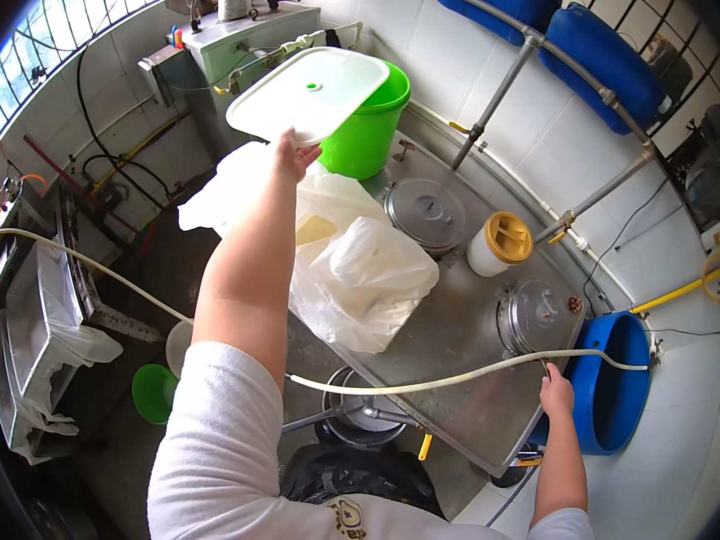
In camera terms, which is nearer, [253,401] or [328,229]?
[253,401]

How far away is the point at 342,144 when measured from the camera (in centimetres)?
66.6

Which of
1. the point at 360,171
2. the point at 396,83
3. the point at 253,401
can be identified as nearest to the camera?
the point at 253,401

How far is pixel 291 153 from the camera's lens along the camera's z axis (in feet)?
1.424

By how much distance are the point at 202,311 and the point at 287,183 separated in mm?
244

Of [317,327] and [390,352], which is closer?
[317,327]

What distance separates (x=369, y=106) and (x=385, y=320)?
0.479 m

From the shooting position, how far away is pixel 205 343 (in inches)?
8.23

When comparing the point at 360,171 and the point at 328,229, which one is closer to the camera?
the point at 328,229

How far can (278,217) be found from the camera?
1.170ft

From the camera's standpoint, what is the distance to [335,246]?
21.62 inches

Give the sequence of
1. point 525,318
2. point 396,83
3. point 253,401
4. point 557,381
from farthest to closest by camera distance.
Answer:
point 525,318
point 396,83
point 557,381
point 253,401

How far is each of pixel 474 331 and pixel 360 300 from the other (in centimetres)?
36.4

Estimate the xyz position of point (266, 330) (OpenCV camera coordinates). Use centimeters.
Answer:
(-9.1, 5.8, 25.4)

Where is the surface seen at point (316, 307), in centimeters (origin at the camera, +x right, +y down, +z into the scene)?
(-8.1, 6.9, 50.7)

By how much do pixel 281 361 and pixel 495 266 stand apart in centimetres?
62.9

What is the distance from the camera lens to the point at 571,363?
69.4cm

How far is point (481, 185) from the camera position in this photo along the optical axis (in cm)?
103.3

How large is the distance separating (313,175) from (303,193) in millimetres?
51

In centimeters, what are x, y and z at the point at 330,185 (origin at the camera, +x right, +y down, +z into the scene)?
(-6.4, -18.6, 58.6)

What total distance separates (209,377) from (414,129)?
4.417 ft

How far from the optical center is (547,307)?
2.161ft

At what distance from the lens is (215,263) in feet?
0.887
